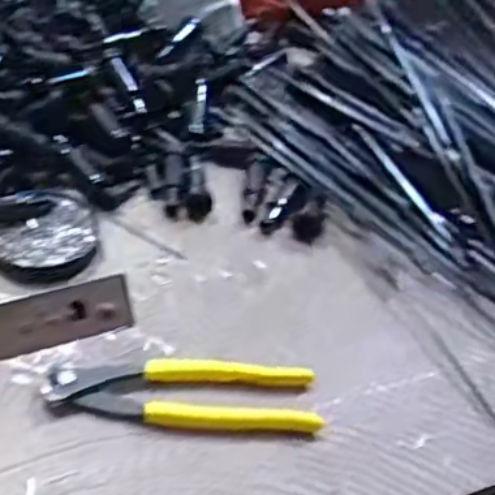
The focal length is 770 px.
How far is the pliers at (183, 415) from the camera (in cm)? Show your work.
Opposite edges: (45, 403), (320, 417)
Actual size parallel to the image plane ≈ 17.0 cm
Size in the image = √((320 − 45)² + (417 − 403)²) = 275 px
Distance = focal length × actual size / size in the image = 770 × 17.0 / 275 = 47.6 cm
